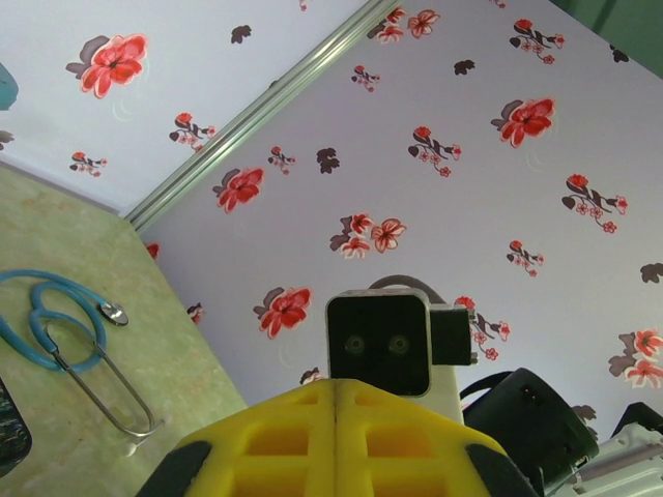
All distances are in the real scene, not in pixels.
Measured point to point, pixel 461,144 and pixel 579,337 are three hundred ninety-seven millimetres apart.
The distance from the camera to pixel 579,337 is six hundred sixty-five millimetres.
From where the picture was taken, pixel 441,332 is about one hundred fifty-seven millimetres away.
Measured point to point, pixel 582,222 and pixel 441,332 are six hundred seventy-six millimetres apart.
